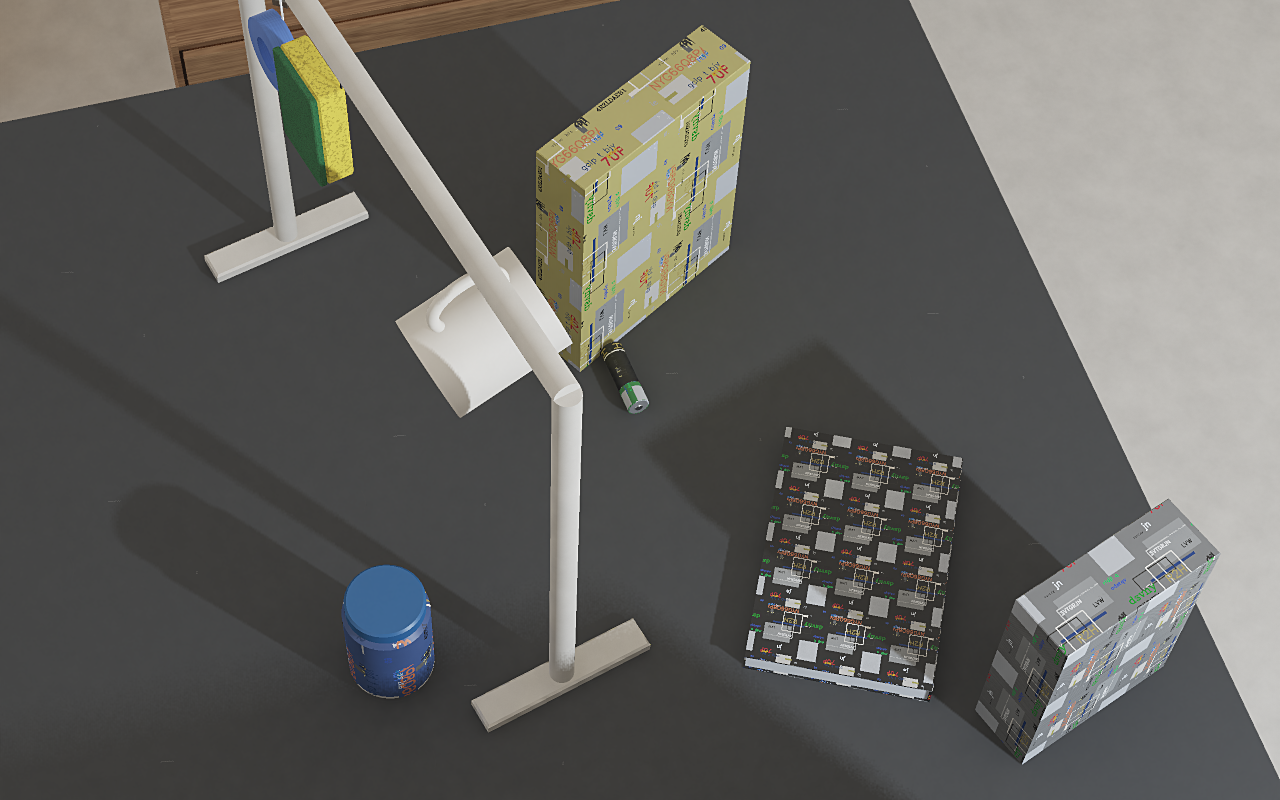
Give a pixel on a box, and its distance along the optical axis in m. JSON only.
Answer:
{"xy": [640, 192], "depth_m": 2.030}

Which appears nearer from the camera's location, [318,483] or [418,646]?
[418,646]

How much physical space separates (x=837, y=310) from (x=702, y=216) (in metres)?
0.169

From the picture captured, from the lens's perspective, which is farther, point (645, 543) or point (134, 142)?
point (134, 142)

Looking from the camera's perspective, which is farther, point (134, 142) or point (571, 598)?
point (134, 142)

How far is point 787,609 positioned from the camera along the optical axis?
202.7 cm

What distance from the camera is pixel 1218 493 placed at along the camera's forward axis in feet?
10.484

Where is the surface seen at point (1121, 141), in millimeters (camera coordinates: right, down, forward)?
(731, -392, 3528)

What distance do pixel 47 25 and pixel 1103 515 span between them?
2.089m

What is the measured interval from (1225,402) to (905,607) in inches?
54.73

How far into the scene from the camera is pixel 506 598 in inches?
80.59

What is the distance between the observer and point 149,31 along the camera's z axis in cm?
357.4

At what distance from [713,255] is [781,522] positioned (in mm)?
306

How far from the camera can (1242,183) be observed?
349.2cm

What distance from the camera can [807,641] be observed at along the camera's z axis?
6.598ft

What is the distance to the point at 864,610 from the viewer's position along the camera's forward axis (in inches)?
79.91

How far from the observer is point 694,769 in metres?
1.966

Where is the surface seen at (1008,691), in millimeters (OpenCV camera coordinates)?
(306, 242, 1929)
